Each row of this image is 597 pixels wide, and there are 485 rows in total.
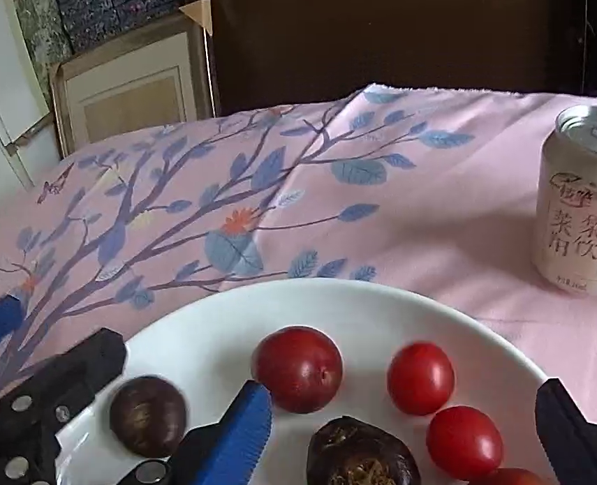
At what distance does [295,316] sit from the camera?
210 millimetres

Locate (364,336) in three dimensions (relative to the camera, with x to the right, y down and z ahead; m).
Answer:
(0.030, 0.044, 0.194)

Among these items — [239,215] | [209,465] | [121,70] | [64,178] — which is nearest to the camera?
[209,465]

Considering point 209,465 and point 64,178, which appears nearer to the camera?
point 209,465

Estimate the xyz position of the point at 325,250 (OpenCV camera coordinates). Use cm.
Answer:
(1.7, 0.5, 27.7)

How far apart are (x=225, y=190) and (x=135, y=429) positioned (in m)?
0.229

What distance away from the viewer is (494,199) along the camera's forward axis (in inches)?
10.55

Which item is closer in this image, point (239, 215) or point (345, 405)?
point (345, 405)

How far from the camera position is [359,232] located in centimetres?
28.0

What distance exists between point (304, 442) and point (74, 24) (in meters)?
1.571

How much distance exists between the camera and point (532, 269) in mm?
218

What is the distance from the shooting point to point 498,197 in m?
0.268

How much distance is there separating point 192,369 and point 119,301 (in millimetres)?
122

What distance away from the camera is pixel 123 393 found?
0.187 m

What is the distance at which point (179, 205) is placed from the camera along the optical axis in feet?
1.233

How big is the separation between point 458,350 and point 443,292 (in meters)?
0.062

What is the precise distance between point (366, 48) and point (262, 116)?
587 mm

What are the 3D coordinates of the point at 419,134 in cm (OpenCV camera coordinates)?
(10.0, -9.3, 34.8)

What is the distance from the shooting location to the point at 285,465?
173 millimetres

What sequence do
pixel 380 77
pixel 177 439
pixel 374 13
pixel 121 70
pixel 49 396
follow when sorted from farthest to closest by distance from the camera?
pixel 121 70, pixel 380 77, pixel 374 13, pixel 177 439, pixel 49 396

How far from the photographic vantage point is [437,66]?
34.66 inches

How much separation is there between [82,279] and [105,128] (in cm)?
104.5

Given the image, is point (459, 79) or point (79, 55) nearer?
point (459, 79)
